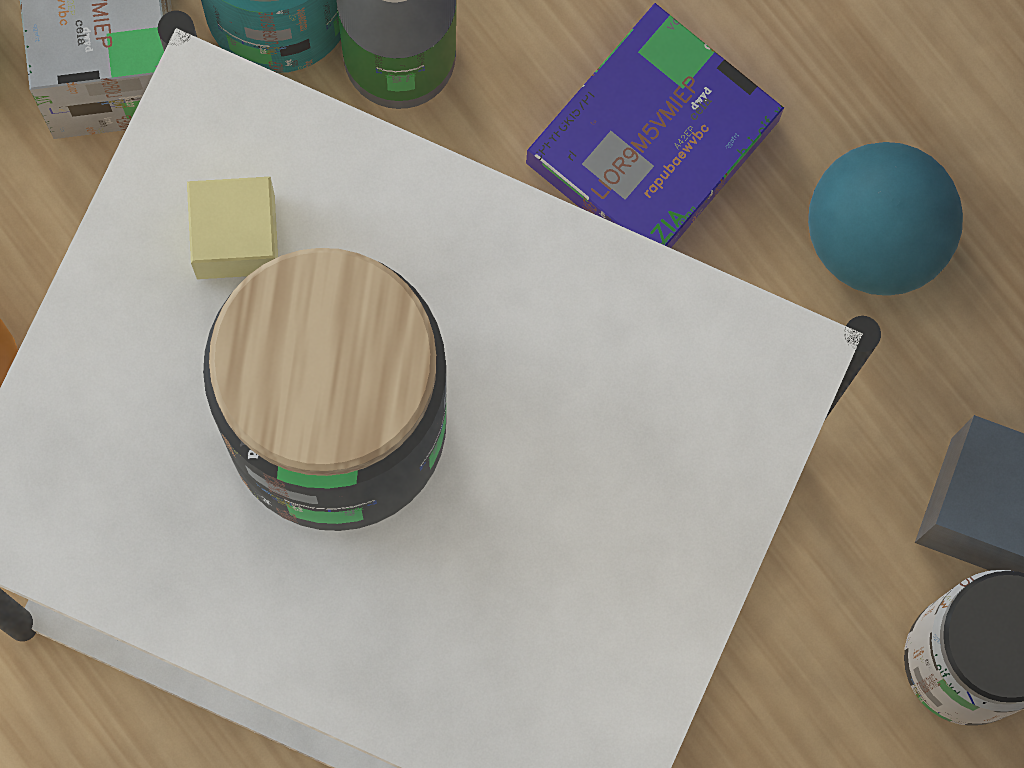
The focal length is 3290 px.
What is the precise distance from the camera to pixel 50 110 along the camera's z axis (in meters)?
1.512

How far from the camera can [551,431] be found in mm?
1245

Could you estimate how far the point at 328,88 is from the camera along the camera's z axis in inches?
61.82

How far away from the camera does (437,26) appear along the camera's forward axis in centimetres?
146.5

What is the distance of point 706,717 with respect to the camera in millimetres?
1522

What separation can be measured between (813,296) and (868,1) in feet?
0.484

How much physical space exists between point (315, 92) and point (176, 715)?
1.226ft

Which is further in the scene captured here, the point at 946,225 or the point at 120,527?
the point at 946,225

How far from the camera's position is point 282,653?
1229 millimetres

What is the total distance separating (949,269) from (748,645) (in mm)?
204

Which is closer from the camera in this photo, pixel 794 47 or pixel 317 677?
pixel 317 677

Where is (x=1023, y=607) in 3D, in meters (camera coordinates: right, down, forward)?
(0.220, 0.096, 1.418)

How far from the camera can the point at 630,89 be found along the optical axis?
1544 mm

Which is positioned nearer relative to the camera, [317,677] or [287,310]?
[287,310]

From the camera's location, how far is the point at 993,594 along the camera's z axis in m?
1.419

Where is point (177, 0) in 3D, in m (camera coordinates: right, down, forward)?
(-0.160, -0.184, 1.576)

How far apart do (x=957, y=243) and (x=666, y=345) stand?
309 millimetres
